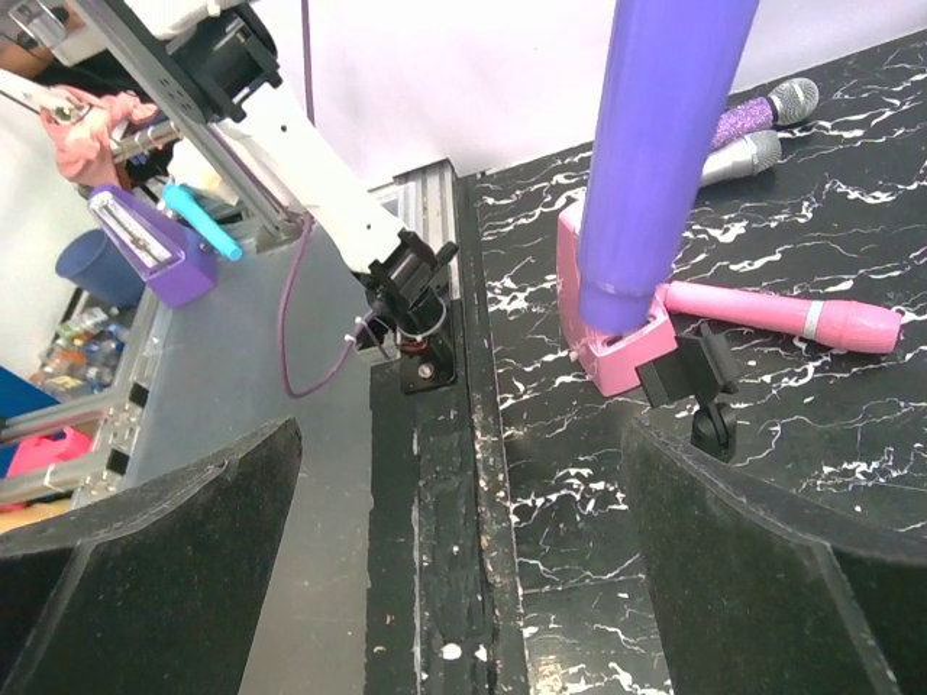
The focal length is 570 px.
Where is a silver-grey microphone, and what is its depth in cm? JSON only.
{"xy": [751, 152], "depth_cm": 64.3}
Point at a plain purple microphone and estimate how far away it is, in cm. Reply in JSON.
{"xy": [790, 102], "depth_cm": 66.4}
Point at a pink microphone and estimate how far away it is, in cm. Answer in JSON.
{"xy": [855, 326], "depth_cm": 50.2}
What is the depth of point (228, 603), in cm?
10.4
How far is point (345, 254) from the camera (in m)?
0.58
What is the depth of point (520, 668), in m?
0.48
